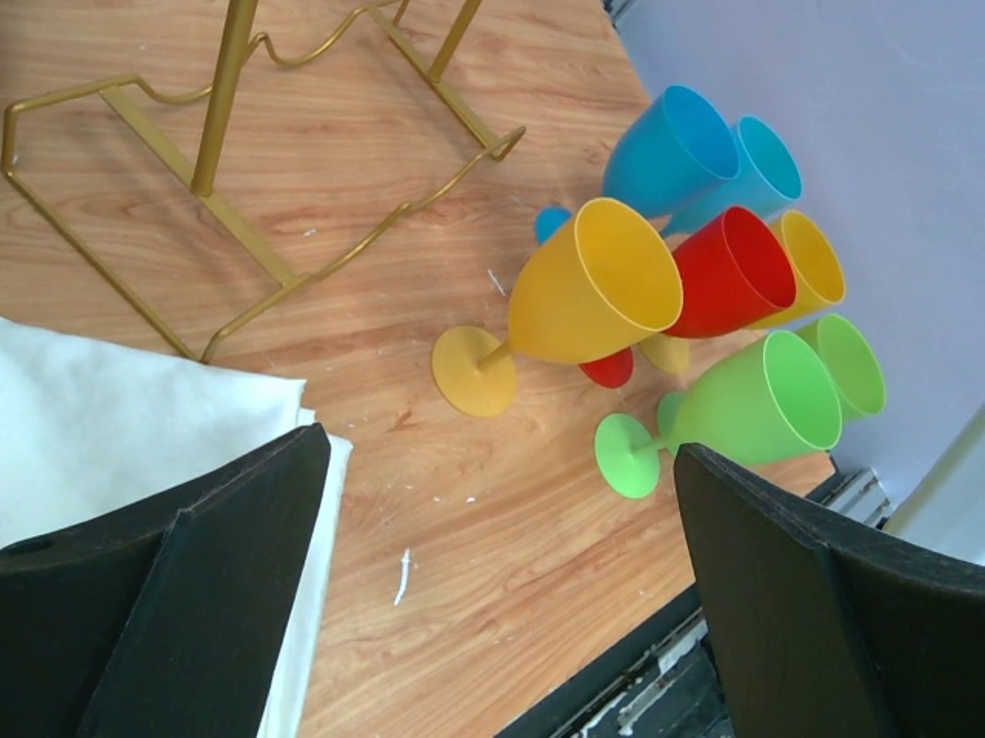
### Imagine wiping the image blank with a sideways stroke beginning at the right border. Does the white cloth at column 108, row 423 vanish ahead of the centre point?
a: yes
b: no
b

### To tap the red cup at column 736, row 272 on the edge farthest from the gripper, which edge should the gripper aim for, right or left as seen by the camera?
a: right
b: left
a

